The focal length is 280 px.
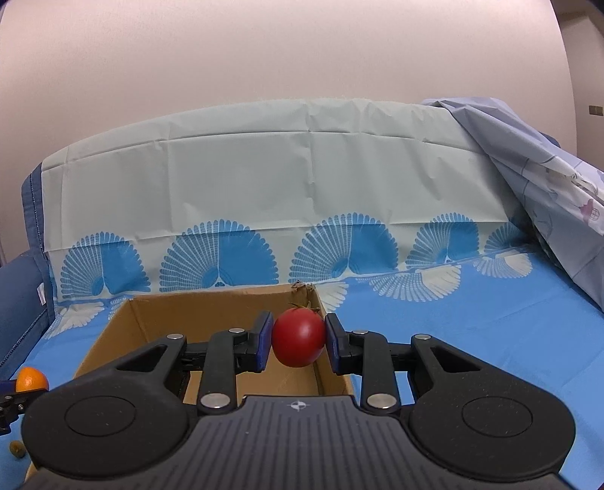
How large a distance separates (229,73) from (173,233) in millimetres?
468

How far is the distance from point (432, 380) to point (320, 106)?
2.176 ft

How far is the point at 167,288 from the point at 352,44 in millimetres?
858

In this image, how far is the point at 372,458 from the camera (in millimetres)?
39

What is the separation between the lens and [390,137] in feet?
2.092

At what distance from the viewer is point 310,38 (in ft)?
2.132

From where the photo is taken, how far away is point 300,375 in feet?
1.177

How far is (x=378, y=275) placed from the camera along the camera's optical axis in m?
0.663

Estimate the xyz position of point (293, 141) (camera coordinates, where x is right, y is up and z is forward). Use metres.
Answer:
(-0.013, 0.252, 0.605)

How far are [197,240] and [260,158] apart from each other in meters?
0.229

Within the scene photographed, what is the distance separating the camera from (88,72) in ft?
1.803

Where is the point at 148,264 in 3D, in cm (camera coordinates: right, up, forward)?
(-34.5, -2.7, 58.1)

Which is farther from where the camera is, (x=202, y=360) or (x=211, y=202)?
(x=211, y=202)

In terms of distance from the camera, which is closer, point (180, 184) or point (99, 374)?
point (99, 374)

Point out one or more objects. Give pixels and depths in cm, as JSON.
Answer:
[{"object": "red tomato", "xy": [298, 336], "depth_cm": 11.9}, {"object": "backrest", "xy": [264, 181], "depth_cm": 60.8}]

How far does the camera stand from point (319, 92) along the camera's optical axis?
2.307ft

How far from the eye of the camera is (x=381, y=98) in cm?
73.3
